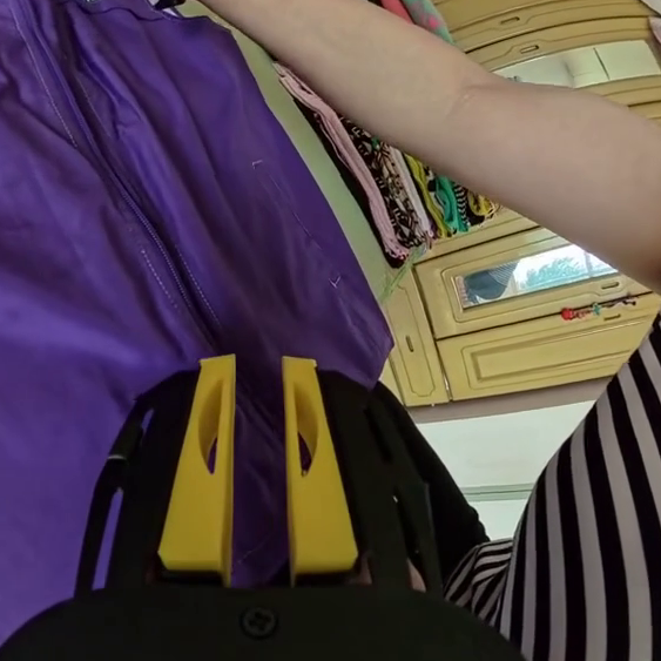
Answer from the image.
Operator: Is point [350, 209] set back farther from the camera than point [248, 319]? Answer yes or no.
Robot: Yes
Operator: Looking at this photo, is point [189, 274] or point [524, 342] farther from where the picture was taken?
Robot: Point [524, 342]
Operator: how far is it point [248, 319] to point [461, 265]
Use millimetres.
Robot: 1468 millimetres
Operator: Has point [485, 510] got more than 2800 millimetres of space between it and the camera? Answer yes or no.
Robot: No
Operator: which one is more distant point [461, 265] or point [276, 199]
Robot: Point [461, 265]
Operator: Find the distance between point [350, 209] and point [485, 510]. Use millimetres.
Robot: 2005 millimetres
